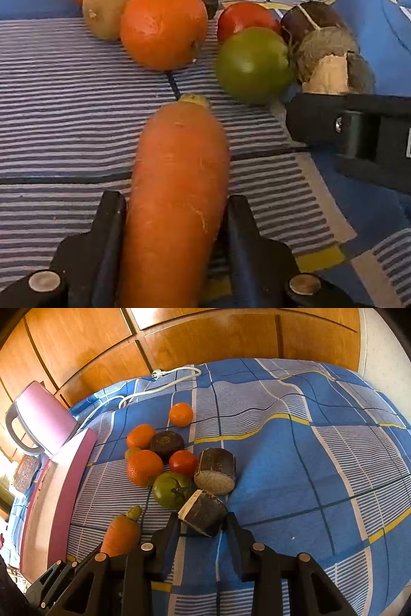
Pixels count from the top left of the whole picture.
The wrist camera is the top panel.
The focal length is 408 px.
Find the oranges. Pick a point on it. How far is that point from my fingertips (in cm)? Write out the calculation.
Where the fingertips would meet: at (171, 203), depth ≈ 13.1 cm
Oranges: at (162, 24), depth ≈ 16.8 cm
Forward = object depth − fingertip depth = 16.8 − 13.1 = 3.7 cm
Right of the fingertips ≈ -0.4 cm
Down from the fingertips ≈ -6.5 cm
Straight-line distance = √(forward² + right² + down²) = √(3.7² + (-0.4)² + (-6.5)²) = 7.5 cm
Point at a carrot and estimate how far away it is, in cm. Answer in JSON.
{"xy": [170, 253], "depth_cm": 9.8}
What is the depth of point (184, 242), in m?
0.100
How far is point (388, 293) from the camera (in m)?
0.110
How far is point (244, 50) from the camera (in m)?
0.162
